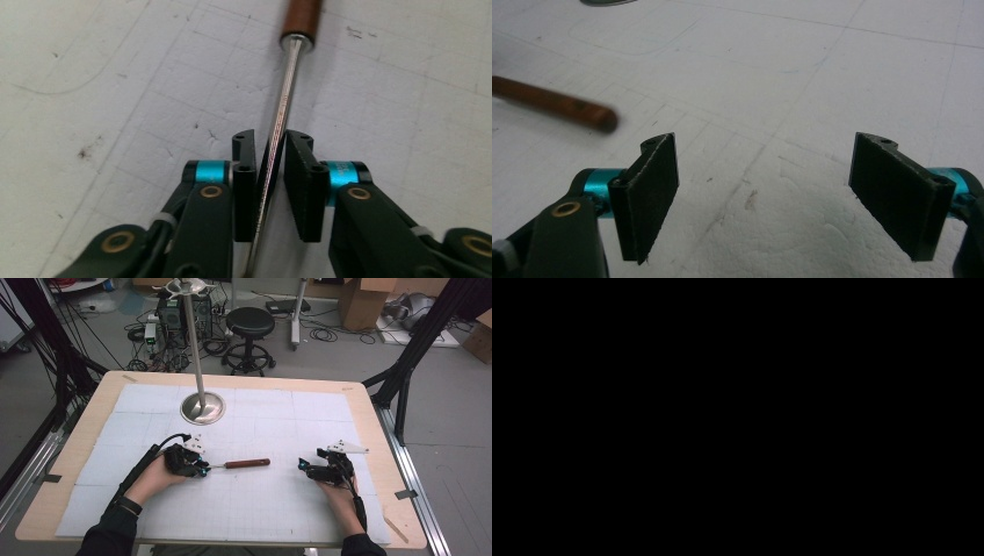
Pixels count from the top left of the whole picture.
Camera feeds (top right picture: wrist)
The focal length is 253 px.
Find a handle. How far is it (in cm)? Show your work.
Location: (555, 104)
Endpoints: (550, 115), (557, 93)
Size in pixels = √((557 − 550)² + (115 − 93)²) = 23 px
Physical size ≈ 1.7 cm
Distance = focal length × physical size / size in pixels = 253 × 1.7 / 23 = 18.7 cm
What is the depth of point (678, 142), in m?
0.15
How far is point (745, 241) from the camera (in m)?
0.11
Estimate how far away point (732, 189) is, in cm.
12.5
